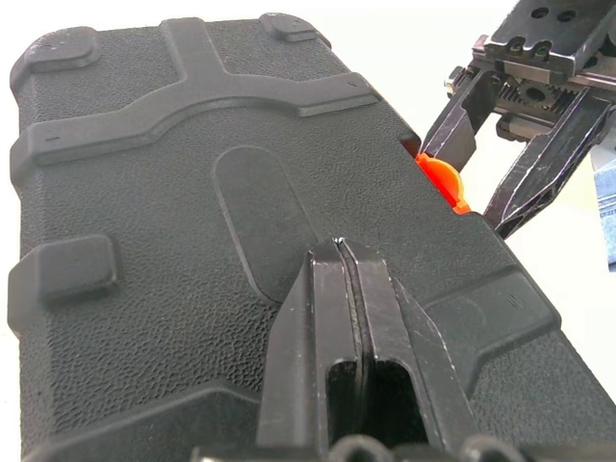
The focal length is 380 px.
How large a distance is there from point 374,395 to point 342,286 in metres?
0.033

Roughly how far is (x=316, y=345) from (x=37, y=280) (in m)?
0.070

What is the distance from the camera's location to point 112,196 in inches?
4.36

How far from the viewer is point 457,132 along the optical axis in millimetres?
160

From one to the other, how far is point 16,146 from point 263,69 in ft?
0.299

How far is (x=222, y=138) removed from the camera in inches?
5.14

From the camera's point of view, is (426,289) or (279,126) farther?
(279,126)

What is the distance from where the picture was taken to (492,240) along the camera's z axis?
119mm

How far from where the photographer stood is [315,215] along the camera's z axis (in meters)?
0.116

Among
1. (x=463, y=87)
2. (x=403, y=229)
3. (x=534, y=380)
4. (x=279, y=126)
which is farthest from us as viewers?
(x=463, y=87)

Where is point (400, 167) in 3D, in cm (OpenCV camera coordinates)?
(3.2, -2.2, 13.3)

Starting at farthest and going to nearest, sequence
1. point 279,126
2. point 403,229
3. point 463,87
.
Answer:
point 463,87 → point 279,126 → point 403,229

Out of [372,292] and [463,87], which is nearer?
[372,292]

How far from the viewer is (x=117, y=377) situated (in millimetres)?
84

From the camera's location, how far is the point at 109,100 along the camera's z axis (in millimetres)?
136

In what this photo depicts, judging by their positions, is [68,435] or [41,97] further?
[41,97]

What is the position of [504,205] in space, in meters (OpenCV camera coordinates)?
(0.071, -0.010, 0.138)

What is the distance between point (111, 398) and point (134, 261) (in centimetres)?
3.4

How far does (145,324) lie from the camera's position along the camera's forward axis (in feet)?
0.302

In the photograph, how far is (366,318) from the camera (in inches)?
3.37

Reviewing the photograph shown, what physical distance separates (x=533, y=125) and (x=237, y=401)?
163 millimetres

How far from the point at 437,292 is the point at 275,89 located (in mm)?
95

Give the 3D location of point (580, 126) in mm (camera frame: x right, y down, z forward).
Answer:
(98, -38, 137)
